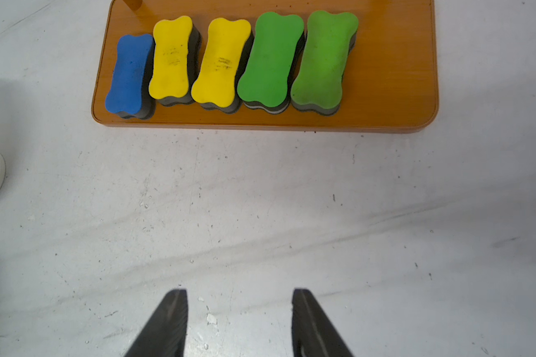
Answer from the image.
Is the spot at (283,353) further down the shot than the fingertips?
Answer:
Yes.
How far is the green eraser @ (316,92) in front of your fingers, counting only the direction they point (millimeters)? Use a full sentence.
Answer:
Moving straight along its axis, the tool tip reaches the level of the green eraser @ (316,92) after 136 millimeters.
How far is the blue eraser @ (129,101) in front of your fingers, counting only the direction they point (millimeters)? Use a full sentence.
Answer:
Moving straight along its axis, the tool tip reaches the level of the blue eraser @ (129,101) after 171 millimeters.
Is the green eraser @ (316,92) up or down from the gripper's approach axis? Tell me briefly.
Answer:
You'd move up.
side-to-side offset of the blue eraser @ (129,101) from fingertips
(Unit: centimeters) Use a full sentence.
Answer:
To line the gripper up with the blue eraser @ (129,101), it needs to move 9.8 centimeters to the left.
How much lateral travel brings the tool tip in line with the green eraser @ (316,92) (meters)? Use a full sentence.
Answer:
Laterally, the green eraser @ (316,92) lies away from the gripper tips by 0.055 meters to the right.
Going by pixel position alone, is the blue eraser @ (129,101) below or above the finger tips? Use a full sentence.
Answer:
In the photo, the blue eraser @ (129,101) is above the finger tips.
